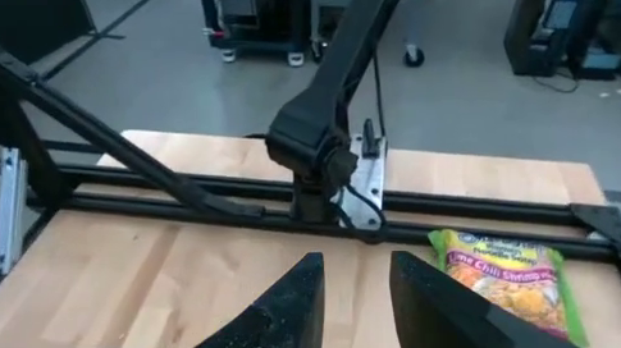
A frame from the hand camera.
forward distance from the gripper tips along the tool axis to the packet seen at (508, 270) = 28.6 cm.
L/R of the packet seen at (508, 270) w.r.t. gripper = Right.
